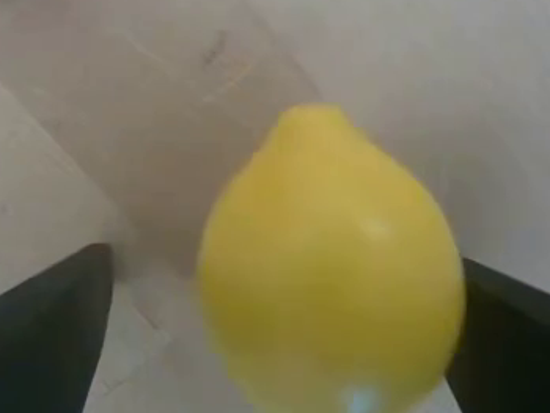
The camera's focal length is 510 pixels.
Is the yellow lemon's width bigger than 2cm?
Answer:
Yes.
